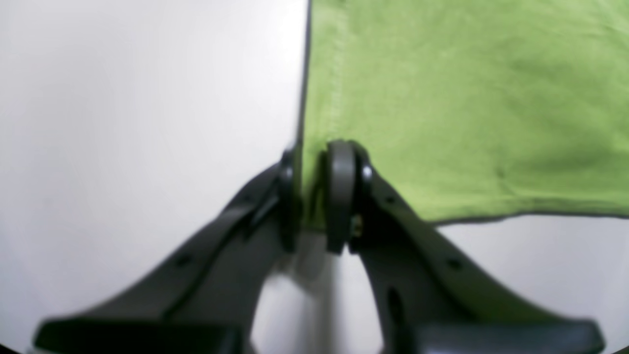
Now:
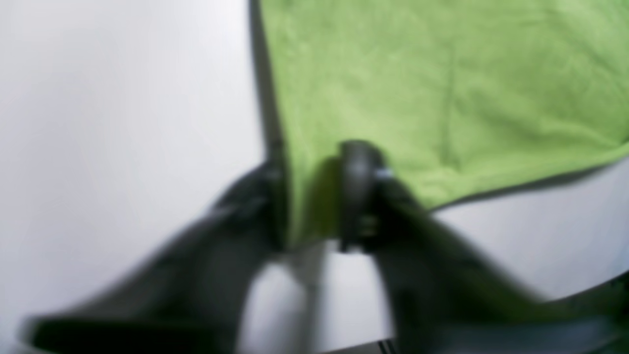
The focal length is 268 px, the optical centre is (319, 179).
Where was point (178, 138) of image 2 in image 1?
[231, 143]
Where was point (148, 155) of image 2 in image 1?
[206, 155]
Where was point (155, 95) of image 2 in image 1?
[217, 108]
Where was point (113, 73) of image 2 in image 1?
[189, 90]
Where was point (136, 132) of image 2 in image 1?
[199, 136]
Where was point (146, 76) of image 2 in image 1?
[213, 93]
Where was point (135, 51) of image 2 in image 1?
[207, 74]
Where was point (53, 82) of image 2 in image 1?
[146, 96]
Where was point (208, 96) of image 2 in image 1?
[258, 109]
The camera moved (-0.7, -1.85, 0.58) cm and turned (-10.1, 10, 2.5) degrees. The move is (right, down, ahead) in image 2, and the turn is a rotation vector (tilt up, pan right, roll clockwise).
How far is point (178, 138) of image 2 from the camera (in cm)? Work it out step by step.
Same point in image 1: (231, 143)
Lens distortion: small
Without the rotation = (231, 143) rotated by (10.1, -10, -2.5) degrees = (167, 94)
Disparity in y = 94 - 138 = -44 px
Pixels from centre = 94 - 179 = -85 px
Depth = (focal length · move down - pixels from centre · move ahead) / disparity = (268 · (-1.85) - (-85) · 0.58) / (-44) = (-495.8 - (-49.3)) / (-44) = -446.5 / (-44) = 10.1 cm
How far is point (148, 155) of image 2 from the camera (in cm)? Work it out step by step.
Same point in image 1: (206, 155)
Lens distortion: small
Without the rotation = (206, 155) rotated by (10.1, -10, -2.5) degrees = (139, 108)
Disparity in y = 108 - 155 = -47 px
Pixels from centre = 108 - 179 = -71 px
Depth = (focal length · move down - pixels from centre · move ahead) / disparity = (268 · (-1.85) - (-71) · 0.58) / (-47) = (-495.8 - (-41.18)) / (-47) = -454.62 / (-47) = 9.7 cm
